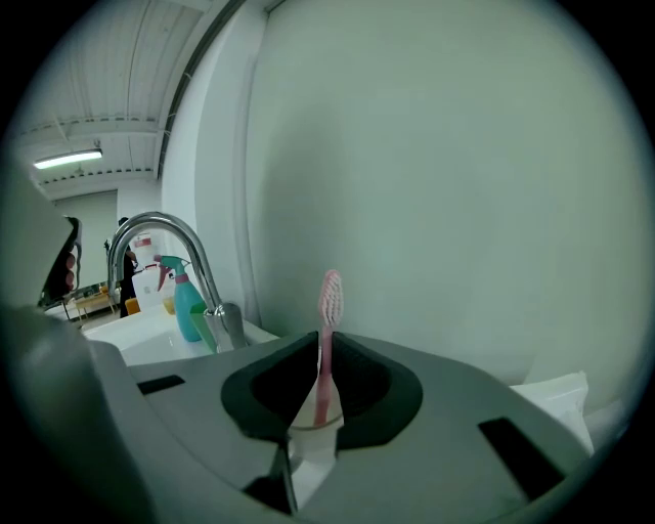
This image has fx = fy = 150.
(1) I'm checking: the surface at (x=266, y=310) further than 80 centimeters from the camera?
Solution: no
